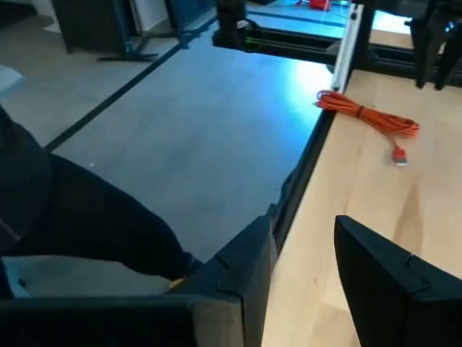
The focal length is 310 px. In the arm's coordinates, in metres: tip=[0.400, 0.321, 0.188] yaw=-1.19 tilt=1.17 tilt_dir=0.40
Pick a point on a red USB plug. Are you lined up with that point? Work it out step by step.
Red USB plug: at (398, 157)
Going straight down, the gripper lands: below the picture
Gap right in the picture ≈ 0.134 m
Gap up in the picture ≈ 0.235 m
Picture right, in the arm's axes = (cos(yaw), sin(yaw)) = (cos(-1.19), sin(-1.19)) = (0.372, -0.928)
Picture up, in the arm's axes = (-sin(yaw), cos(yaw)) = (0.928, 0.372)
Move = gap right · picture right + gap up · picture up = 0.134 · (0.372, -0.928) + 0.235 · (0.928, 0.372) = (0.268, -0.037) m
New position = tip + move = (0.400, 0.321) + (0.268, -0.037) = (0.668, 0.284) m
Distance to move = √(0.268² + (-0.037)²) = 0.271 m
Lined up (within 0.02 m)? 0.271 ≥ 0.02, so no
